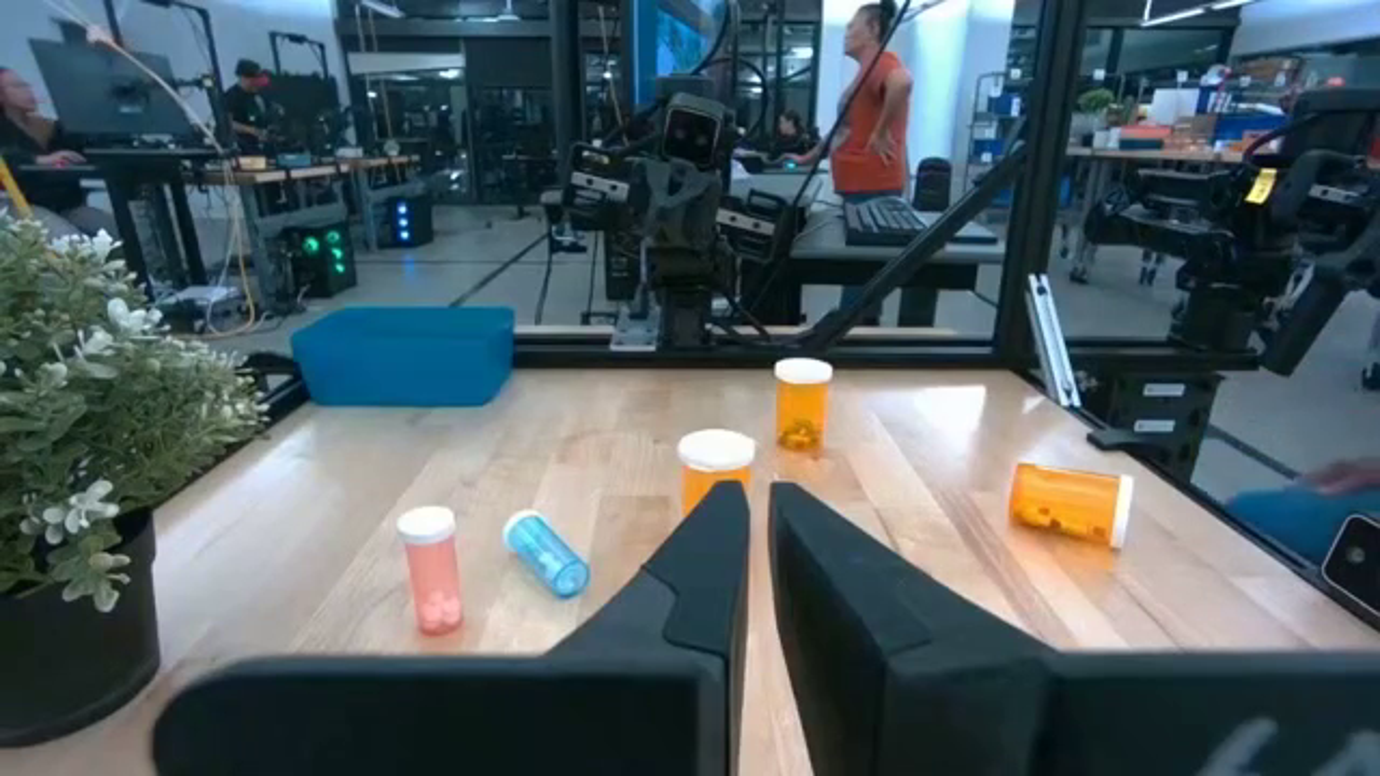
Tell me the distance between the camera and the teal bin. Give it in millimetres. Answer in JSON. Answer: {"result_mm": 626}
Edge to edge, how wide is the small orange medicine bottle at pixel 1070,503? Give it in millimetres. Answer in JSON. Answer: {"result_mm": 39}
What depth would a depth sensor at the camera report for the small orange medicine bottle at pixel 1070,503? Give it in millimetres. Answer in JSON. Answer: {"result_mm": 439}
